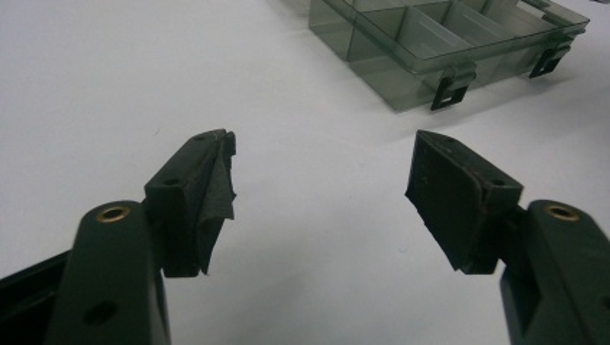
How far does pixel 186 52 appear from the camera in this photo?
22.9 cm

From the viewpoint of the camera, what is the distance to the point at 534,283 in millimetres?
66

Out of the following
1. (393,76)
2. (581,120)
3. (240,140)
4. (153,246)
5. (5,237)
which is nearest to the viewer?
(153,246)

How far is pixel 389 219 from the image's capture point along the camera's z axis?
159 mm

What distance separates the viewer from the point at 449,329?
129 mm

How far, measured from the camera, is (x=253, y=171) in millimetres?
168

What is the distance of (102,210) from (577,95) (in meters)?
0.343

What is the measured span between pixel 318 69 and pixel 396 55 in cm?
6.5

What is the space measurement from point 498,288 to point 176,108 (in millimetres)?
198

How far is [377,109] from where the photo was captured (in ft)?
0.703

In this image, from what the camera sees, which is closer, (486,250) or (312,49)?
(486,250)

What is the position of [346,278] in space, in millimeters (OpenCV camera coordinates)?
(18, 46, 137)

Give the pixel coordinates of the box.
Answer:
[433,49]

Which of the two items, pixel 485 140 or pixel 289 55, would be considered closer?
pixel 485 140

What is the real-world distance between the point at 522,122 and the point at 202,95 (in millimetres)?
228

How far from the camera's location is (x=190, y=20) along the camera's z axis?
10.18 inches

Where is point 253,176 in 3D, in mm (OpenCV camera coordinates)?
(-27, 2, 166)

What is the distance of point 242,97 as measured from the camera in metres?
0.206
